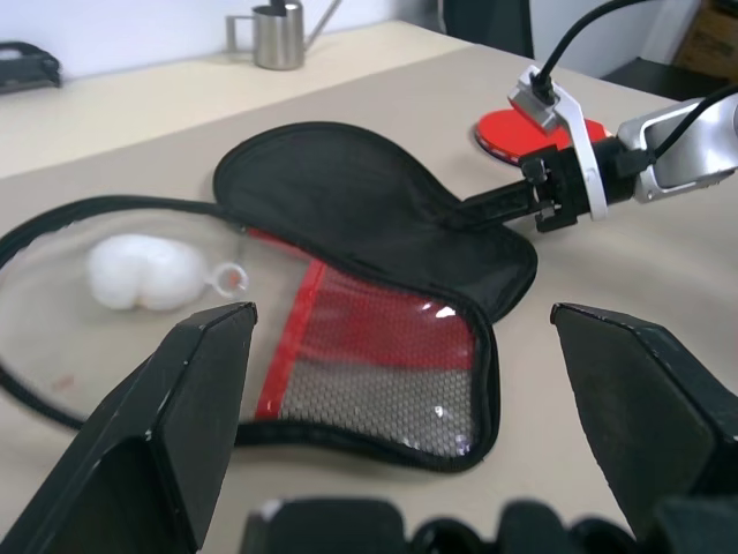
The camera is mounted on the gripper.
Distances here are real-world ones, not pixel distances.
The straight-line distance between pixel (x=265, y=257) and pixel (x=87, y=232) is 13.0 cm.
The scene depth at pixel (x=238, y=386) is 9.0 cm.
In camera coordinates, pixel (x=315, y=470) has a depth of 21.0 cm.
From pixel (x=260, y=27) to pixel (x=105, y=260) it is 48.2 cm.
Seen from the camera, pixel (x=105, y=260) lies at a depth of 25.9 cm.
In this photo, of pixel (x=265, y=257) and pixel (x=260, y=27), the more distant one is pixel (x=260, y=27).
The actual distance between pixel (x=205, y=129) and pixel (x=238, y=386) is close to 44.1 cm.
